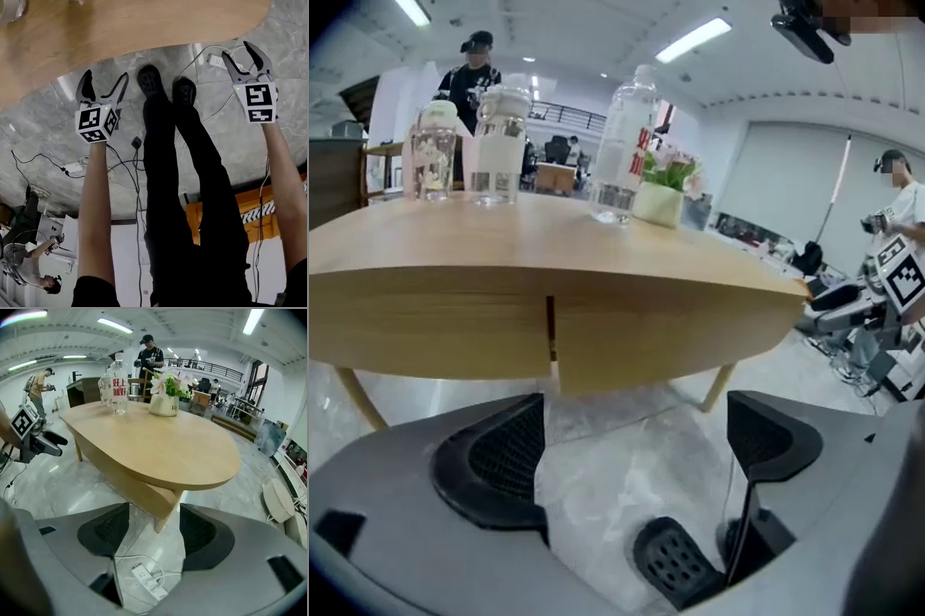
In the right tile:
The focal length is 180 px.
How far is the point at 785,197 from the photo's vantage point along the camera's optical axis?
1.692 m

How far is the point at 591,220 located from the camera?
0.213m

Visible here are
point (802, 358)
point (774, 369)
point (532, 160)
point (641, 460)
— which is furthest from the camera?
point (532, 160)

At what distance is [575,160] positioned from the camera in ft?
13.954

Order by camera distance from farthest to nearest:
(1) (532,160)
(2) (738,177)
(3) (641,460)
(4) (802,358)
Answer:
(1) (532,160) → (2) (738,177) → (4) (802,358) → (3) (641,460)

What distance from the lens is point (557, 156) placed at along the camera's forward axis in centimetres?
287.3

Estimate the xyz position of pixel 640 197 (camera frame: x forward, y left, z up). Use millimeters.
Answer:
(329, -43, 220)

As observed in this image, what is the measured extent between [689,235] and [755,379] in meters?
0.693

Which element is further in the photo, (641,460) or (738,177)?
(738,177)

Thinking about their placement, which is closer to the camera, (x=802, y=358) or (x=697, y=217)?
(x=802, y=358)

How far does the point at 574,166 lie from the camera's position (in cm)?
437.2

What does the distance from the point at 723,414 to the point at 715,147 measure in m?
4.037

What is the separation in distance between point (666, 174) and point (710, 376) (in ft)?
2.179

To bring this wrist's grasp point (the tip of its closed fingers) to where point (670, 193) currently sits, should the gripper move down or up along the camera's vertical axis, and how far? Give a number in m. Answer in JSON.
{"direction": "up", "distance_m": 0.274}

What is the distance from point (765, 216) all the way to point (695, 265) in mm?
3149

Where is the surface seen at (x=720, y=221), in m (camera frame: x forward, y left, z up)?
(2.759, -1.798, 1.548)

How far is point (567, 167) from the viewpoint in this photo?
241.5 cm

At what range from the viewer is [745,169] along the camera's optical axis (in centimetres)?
212.4

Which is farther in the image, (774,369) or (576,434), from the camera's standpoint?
(774,369)

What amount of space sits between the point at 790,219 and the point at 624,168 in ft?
9.843

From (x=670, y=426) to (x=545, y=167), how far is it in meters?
3.314

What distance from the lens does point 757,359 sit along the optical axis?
0.739 m

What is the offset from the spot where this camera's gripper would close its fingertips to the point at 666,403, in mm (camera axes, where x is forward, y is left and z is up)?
(392, -122, -237)

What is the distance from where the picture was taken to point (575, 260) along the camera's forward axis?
9.6 centimetres

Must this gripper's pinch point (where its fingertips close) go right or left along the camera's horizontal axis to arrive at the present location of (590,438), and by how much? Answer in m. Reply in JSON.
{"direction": "left", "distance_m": 0.092}

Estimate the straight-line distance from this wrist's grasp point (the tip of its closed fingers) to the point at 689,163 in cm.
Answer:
39.2

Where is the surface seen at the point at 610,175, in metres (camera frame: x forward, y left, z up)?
(0.194, 0.011, 0.161)
